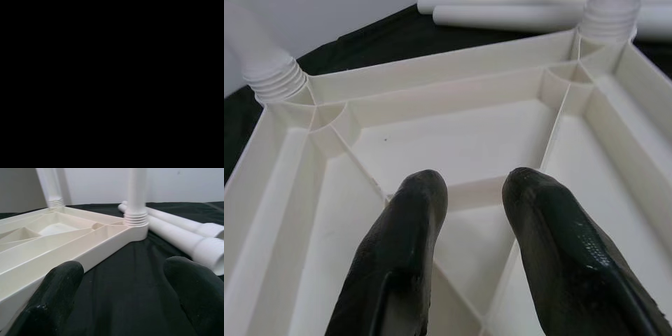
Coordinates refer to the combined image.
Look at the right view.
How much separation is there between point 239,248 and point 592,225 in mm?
180

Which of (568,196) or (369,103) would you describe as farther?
(369,103)

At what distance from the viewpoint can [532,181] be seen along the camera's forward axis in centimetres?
8.1

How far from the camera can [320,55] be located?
0.366 m

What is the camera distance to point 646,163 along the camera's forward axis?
0.152 meters

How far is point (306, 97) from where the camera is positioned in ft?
0.745

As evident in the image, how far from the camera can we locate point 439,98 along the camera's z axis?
0.221m

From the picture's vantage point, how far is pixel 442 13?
1.244ft

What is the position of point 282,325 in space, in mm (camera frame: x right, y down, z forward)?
(-84, 80, 141)

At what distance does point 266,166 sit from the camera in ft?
0.633

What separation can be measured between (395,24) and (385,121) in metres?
0.242

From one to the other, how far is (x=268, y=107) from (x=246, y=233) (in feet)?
0.344

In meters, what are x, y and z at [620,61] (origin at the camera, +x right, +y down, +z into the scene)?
(0.125, -0.078, 0.209)

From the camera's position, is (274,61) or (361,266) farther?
(274,61)

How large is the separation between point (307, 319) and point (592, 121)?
20.7cm

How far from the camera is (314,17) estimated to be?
337mm

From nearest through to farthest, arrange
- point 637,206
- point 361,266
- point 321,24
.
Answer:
point 361,266 < point 637,206 < point 321,24
